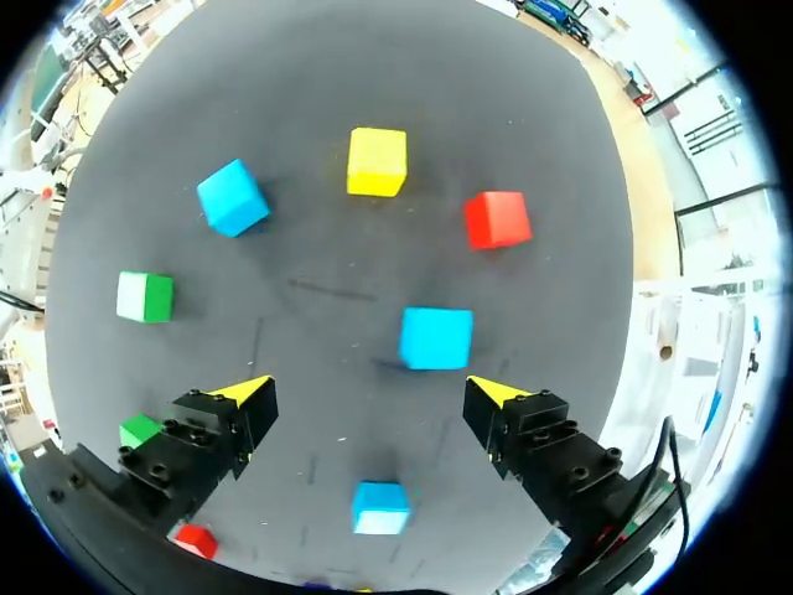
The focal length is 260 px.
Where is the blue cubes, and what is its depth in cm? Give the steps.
Pixel: (434, 339)
Endpoints: (434, 369), (437, 307)
Size in the image = √((437 − 434)² + (369 − 307)²) = 62 px
Actual size ≈ 3.2 cm
Distance from the camera = focal length × actual size / size in the image = 260 × 3.2 / 62 = 13.4 cm
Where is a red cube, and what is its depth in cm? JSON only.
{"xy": [496, 220], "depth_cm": 13.6}
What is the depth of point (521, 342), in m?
0.165
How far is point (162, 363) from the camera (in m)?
0.134
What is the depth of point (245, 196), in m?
0.120
